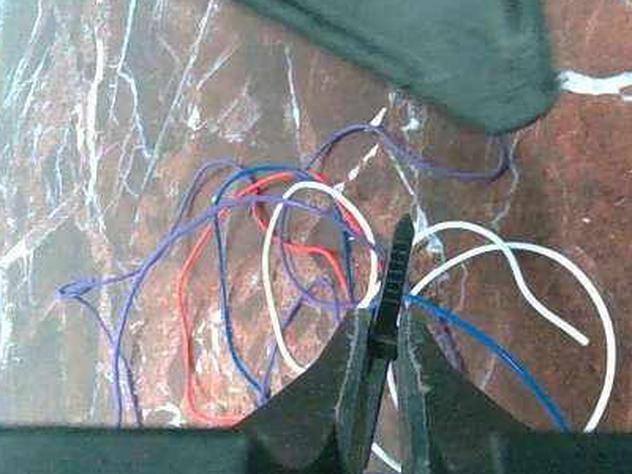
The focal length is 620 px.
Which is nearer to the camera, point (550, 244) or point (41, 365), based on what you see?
point (550, 244)

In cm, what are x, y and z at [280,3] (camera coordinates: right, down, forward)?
(-0.5, -3.1, 8.3)

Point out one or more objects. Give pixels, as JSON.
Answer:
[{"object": "wires", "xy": [291, 203]}, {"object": "thin black zip tie", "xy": [391, 280]}]

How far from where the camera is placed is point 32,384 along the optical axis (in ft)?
1.379

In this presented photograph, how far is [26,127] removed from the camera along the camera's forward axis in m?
0.504

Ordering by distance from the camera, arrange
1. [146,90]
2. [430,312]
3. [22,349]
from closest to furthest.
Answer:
[430,312] < [146,90] < [22,349]

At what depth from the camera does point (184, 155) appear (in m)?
0.329

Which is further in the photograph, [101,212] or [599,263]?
[101,212]

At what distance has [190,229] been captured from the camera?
314 millimetres

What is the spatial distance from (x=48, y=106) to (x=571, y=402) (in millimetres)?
436

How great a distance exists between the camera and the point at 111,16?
0.424 meters

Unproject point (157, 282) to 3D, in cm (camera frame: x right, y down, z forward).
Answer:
(-8.1, 2.3, 32.9)

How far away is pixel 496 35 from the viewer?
82 mm

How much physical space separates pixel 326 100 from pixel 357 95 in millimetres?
18

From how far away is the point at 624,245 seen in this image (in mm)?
158

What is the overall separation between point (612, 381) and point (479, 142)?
0.085 m

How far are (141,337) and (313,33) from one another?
27.5cm

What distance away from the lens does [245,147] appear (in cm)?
29.1
